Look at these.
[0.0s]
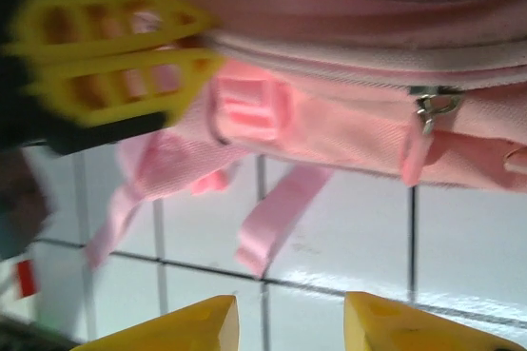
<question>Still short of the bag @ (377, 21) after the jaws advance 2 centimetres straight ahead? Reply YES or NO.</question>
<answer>YES.</answer>
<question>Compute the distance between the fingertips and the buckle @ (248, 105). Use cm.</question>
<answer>9.9</answer>
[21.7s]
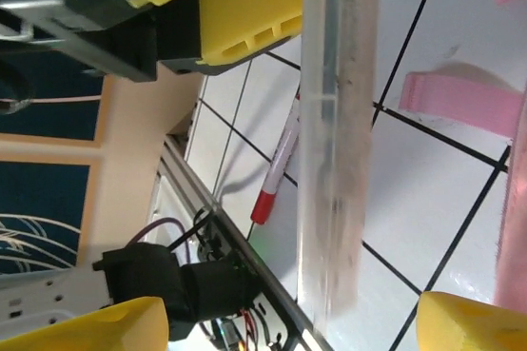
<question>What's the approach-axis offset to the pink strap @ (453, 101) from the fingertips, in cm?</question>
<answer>15.6</answer>
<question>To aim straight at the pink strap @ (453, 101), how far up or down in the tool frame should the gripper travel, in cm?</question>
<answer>up: 1.2</answer>
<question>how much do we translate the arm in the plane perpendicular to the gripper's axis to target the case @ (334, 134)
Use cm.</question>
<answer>right: 1.2 / up: 3.6</answer>
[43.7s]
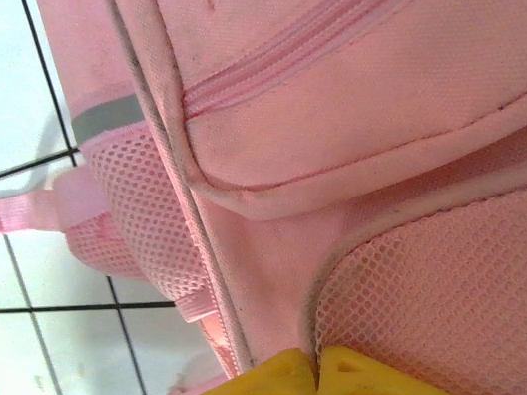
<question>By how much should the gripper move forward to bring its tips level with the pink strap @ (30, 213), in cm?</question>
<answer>17.0</answer>
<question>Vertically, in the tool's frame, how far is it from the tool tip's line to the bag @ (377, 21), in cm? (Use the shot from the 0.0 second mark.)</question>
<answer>up: 6.4</answer>
